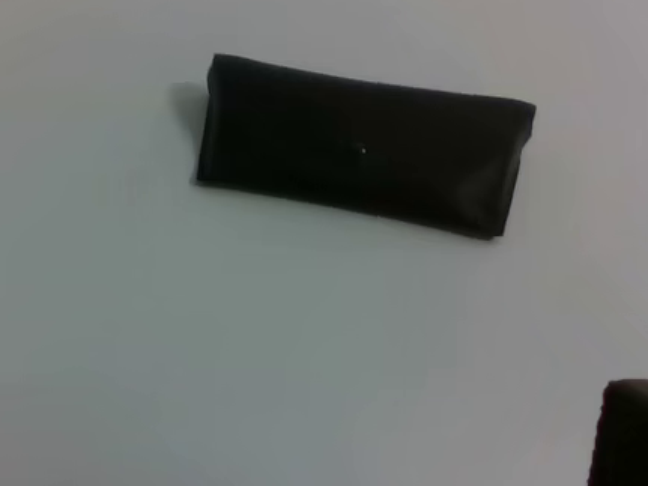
How much farther forward along the gripper's axis is the whole case at pixel (364,164) than the fingertips, in centimetres? Tell me briefly.
35.4 centimetres or so.
Does reaching the whole case at pixel (364,164) mean moving the hand left or right? Tell me briefly.
Right for the whole case at pixel (364,164).
